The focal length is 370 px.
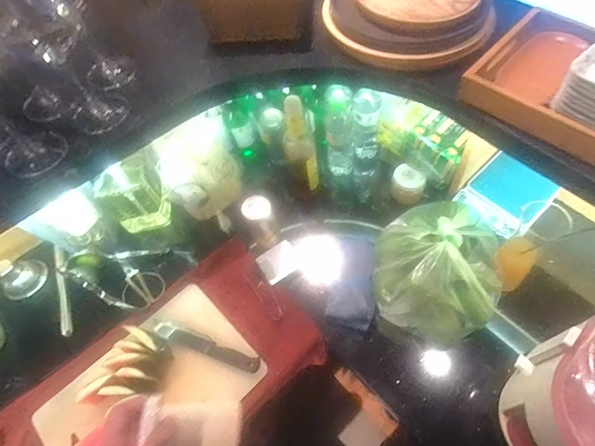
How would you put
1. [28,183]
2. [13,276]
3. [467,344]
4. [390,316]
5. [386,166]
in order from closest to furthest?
[28,183] < [390,316] < [13,276] < [386,166] < [467,344]

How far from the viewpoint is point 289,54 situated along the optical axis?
0.652 m

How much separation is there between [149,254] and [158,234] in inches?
3.28

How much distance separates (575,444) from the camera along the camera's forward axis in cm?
39.2

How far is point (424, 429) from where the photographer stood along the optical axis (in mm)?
1131

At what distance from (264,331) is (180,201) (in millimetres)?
298

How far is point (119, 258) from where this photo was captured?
81.5 centimetres

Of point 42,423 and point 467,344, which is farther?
point 467,344

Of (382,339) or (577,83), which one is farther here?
(382,339)

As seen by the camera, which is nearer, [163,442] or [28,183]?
[163,442]

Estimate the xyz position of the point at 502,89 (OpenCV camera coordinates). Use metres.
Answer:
(0.291, -0.190, 0.497)

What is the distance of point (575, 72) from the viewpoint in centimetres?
41.5

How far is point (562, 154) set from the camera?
48.4cm

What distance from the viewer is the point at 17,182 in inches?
21.90

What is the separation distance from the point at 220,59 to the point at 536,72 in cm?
50.6

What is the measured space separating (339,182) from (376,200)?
0.158m

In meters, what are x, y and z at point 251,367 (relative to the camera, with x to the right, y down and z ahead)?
(-0.081, 0.260, 0.677)

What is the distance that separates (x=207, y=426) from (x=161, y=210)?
0.548 meters

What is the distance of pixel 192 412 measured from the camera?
1.448 feet

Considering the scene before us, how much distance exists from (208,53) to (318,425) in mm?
1176

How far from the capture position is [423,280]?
0.615 m

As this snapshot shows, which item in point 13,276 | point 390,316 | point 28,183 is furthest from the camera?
point 13,276

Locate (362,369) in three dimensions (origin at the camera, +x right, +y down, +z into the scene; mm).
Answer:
(125, 279, 693)
